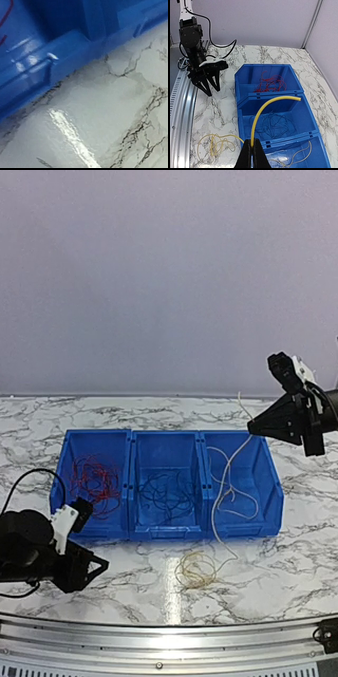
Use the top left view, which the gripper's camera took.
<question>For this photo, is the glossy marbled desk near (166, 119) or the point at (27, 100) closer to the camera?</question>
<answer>the point at (27, 100)</answer>
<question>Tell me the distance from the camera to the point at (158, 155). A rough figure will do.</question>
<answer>17 cm</answer>
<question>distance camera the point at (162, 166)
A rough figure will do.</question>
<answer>17 cm</answer>
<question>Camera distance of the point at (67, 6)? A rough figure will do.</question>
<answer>13 cm</answer>
